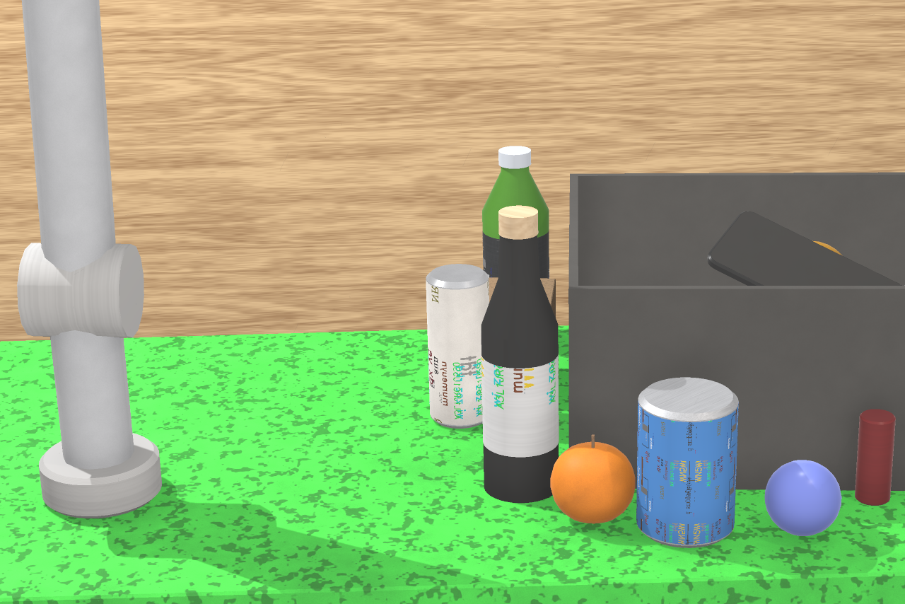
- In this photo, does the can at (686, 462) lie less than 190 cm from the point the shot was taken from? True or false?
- True
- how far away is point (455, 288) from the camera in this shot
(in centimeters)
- 152 cm
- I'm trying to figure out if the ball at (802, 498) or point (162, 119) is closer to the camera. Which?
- The ball at (802, 498)
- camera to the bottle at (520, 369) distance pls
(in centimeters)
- 140 cm
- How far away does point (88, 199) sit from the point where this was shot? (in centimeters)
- 137 cm
